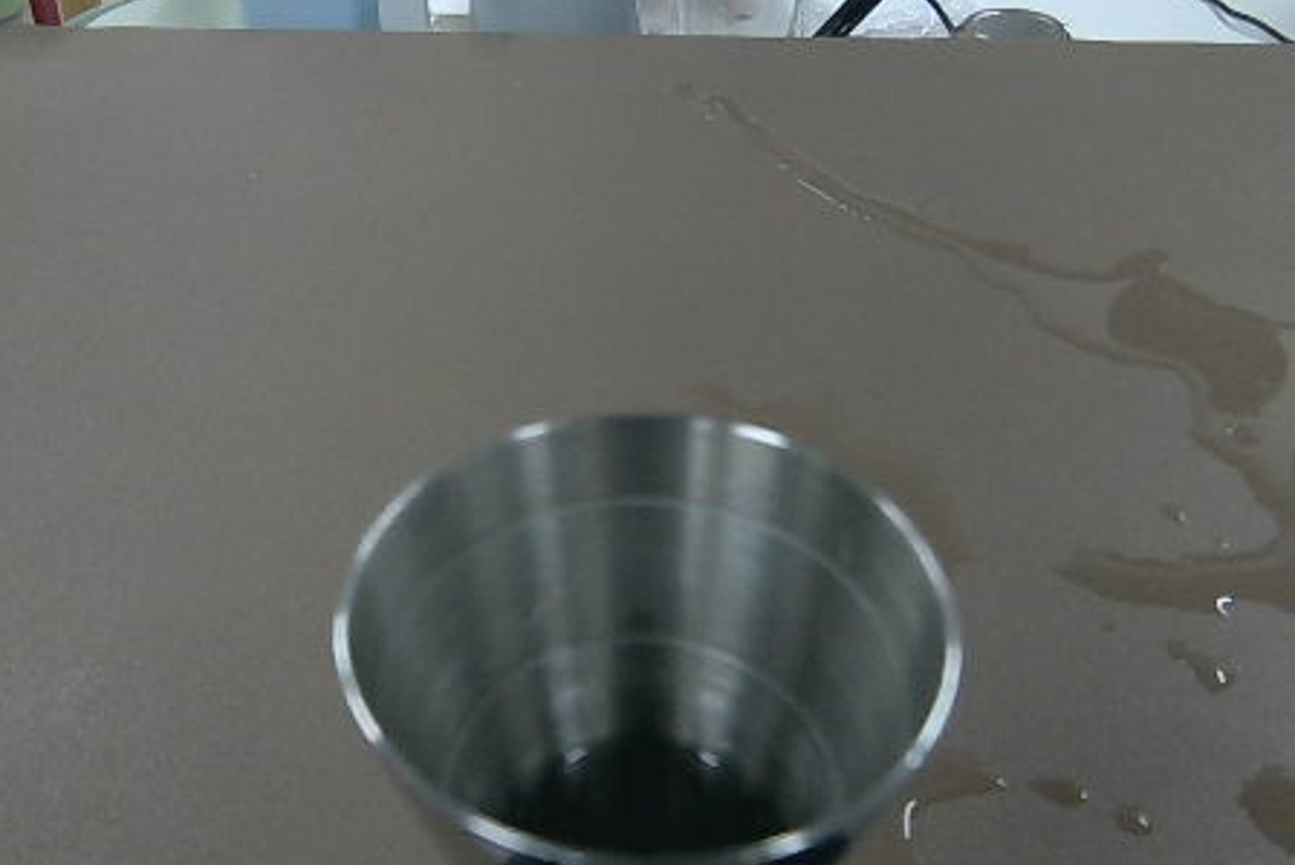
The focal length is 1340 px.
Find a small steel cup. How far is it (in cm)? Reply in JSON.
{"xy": [648, 675], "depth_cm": 12.9}
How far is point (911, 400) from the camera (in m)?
0.316
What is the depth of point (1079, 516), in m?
0.280
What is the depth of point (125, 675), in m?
0.251
